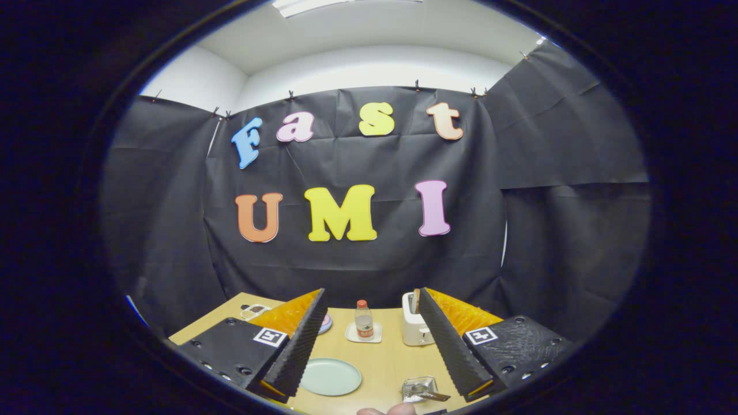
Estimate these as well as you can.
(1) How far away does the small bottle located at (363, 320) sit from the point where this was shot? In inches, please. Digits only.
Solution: 19.4
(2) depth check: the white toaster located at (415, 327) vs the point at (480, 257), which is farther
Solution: point at (480, 257)
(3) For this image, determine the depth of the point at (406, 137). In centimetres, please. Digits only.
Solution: 91.7
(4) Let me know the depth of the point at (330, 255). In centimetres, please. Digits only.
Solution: 88.9
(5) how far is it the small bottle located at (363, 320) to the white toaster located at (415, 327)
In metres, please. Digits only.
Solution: 0.166
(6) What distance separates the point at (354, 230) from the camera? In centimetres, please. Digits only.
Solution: 89.8
